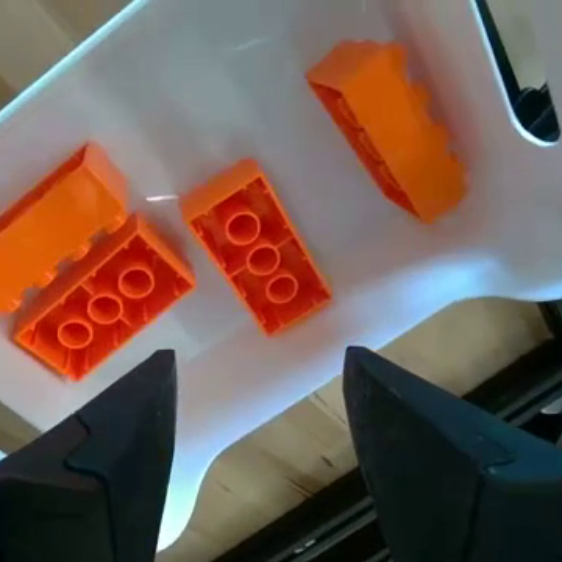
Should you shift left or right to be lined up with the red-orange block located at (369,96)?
right
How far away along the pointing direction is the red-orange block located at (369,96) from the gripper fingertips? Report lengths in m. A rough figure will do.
0.08 m
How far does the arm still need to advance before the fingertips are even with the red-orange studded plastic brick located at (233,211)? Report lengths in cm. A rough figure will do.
8 cm
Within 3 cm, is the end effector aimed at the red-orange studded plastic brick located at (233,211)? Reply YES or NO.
YES
